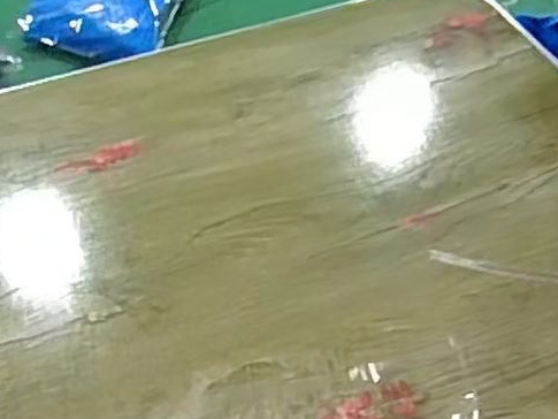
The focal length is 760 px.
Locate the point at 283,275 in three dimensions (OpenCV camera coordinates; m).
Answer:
(0.001, 0.048, 0.555)

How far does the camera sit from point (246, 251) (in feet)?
1.850

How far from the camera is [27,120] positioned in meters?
0.625

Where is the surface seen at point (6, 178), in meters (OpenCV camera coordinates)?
(-0.219, -0.025, 0.585)

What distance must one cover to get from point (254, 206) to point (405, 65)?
0.218 metres

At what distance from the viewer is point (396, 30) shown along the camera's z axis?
0.751 m

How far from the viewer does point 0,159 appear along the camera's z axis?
23.56 inches

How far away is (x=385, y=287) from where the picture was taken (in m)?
0.557

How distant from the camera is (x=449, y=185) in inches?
25.08

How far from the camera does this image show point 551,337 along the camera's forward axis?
21.80 inches

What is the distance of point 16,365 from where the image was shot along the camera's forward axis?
0.480 metres

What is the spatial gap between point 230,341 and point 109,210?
14.3 cm

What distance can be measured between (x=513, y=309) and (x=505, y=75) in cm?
24.8

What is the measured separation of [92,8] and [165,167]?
0.800 meters

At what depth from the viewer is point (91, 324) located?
50.9 cm

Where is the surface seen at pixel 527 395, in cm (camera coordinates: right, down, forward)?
(15.9, 12.3, 52.7)
